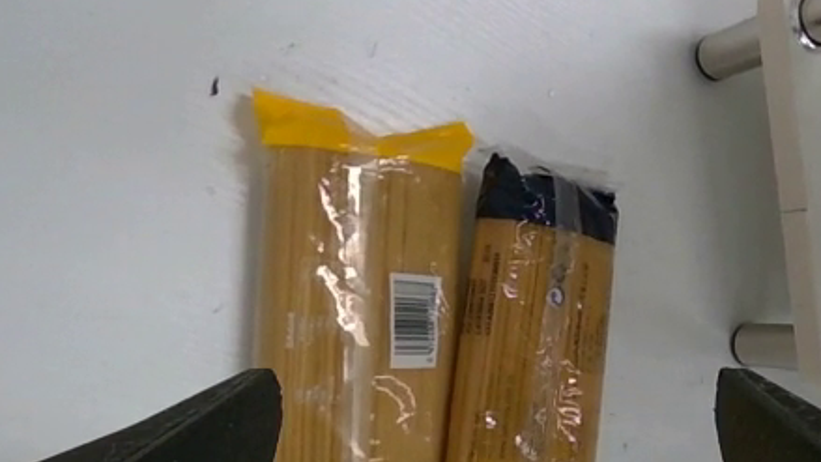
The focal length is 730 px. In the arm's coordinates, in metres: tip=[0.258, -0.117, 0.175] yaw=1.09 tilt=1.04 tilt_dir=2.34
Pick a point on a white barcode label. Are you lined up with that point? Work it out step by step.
White barcode label: pixel (414, 292)
Going straight down, the gripper lands at: (326, 369)
Gap right in the picture ≈ 0.036 m
Gap up in the picture ≈ 0.031 m
Picture right, in the arm's axes = (cos(yaw), sin(yaw)) = (cos(1.09), sin(1.09)) = (0.462, 0.887)
Picture up, in the arm's axes = (-sin(yaw), cos(yaw)) = (-0.887, 0.462)
Move = gap right × picture right + gap up × picture up = 0.036 × (0.462, 0.887) + 0.031 × (-0.887, 0.462) = (-0.011, 0.046) m
New position = tip + move = (0.258, -0.117) + (-0.011, 0.046) = (0.247, -0.071) m
Distance to move = √((-0.011)² + 0.046²) = 0.047 m
Lined up (within 0.02 m)? 0.047 ≥ 0.02, so no
